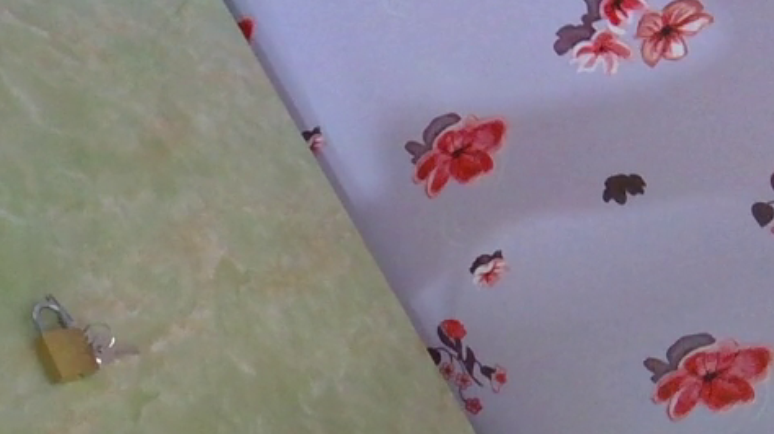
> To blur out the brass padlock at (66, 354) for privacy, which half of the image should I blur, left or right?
left
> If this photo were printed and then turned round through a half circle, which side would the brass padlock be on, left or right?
right
